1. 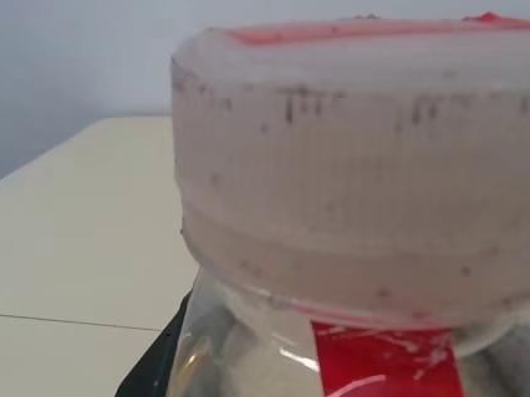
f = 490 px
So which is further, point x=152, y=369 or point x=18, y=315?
point x=18, y=315
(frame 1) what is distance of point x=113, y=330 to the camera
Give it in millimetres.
291 mm
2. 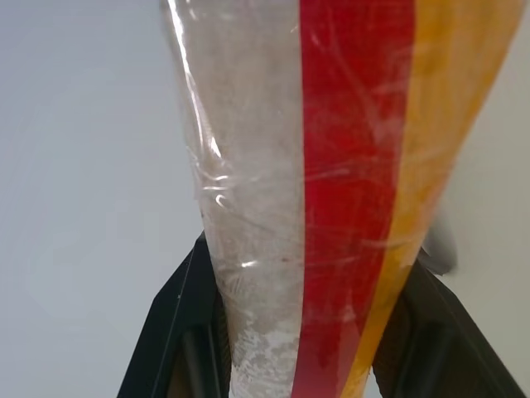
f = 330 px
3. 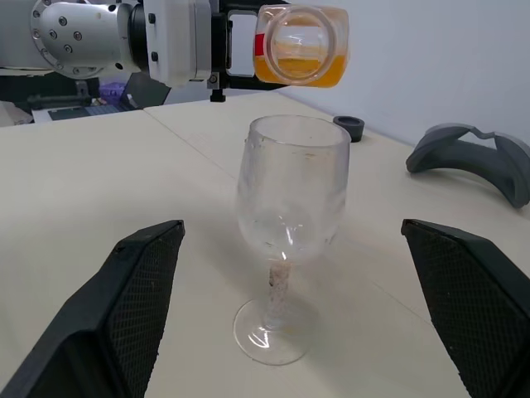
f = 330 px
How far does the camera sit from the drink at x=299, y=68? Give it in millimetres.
198 mm
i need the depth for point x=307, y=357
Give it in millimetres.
252 mm
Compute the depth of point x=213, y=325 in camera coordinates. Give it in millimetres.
270 mm
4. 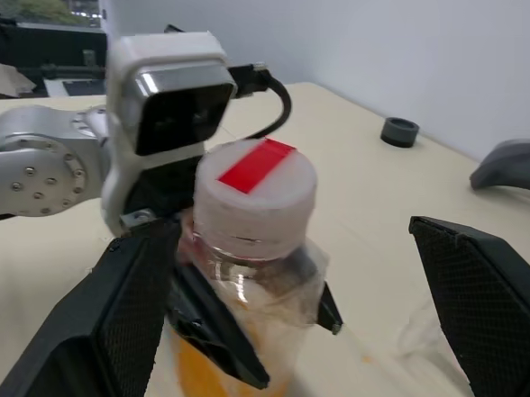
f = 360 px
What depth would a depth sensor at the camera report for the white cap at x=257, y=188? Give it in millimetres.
112 mm
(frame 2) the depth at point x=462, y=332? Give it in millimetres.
61 mm
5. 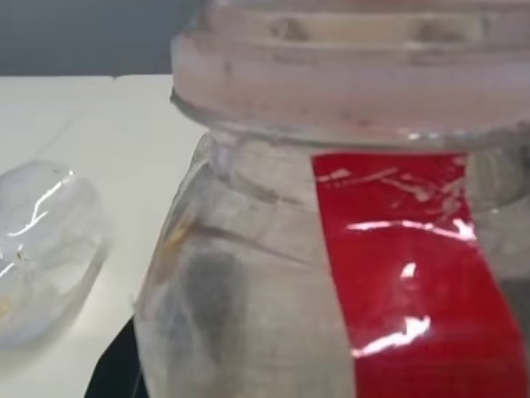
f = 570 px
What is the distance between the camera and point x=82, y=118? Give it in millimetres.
559 mm
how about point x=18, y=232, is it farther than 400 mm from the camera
no
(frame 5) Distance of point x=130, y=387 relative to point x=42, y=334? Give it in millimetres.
249 mm
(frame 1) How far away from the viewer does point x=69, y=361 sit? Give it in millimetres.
273 mm
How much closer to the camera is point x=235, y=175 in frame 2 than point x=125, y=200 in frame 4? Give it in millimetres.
120 mm
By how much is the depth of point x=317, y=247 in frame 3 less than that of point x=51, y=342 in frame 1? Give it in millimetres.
89 mm
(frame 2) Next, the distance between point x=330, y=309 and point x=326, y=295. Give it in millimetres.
4 mm
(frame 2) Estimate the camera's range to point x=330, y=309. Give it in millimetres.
63 mm
